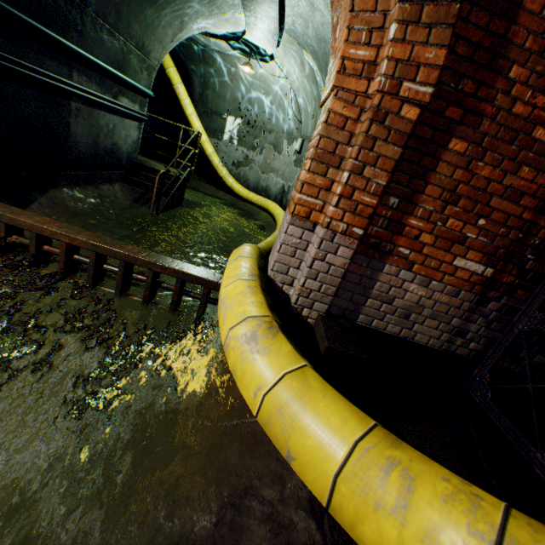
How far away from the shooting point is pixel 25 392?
1950 mm

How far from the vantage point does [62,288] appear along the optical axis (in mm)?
2943

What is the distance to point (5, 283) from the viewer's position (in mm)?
2703

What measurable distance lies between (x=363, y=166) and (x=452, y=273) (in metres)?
1.32

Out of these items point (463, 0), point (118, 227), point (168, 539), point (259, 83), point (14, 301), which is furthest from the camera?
point (259, 83)

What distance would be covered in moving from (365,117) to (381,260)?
3.83 ft

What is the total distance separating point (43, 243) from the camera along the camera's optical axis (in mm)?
2863

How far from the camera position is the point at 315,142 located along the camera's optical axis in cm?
221

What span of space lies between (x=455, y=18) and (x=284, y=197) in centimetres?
804

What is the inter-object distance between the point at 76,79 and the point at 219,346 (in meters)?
5.09

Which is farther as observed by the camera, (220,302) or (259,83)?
(259,83)

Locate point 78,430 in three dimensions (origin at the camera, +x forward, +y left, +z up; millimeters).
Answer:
(1874, 1332, -1086)

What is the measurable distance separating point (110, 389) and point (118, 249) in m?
1.36

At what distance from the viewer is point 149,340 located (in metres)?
2.82

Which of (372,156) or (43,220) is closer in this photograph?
(372,156)

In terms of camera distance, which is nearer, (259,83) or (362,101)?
(362,101)

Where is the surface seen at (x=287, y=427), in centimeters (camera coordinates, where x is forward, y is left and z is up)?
(123, -7, -70)

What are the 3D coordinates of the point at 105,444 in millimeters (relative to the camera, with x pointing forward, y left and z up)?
(1700, 1044, -1071)

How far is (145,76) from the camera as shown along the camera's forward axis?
6.28 metres

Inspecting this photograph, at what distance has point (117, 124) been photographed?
5.99 meters

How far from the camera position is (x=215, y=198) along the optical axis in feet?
35.8

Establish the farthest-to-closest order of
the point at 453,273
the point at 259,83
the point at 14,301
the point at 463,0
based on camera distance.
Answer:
the point at 259,83 > the point at 14,301 > the point at 453,273 > the point at 463,0

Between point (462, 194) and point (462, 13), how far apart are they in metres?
1.22
